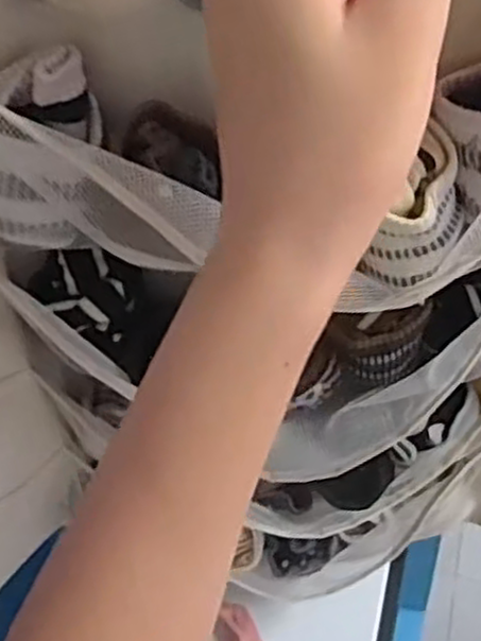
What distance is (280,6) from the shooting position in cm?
17.8

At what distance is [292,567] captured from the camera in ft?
1.857

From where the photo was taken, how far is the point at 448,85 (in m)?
0.345

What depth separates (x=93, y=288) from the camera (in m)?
0.392

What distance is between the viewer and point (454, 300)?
41.4cm

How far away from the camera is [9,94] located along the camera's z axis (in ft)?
1.041

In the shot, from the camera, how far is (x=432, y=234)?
0.343 meters
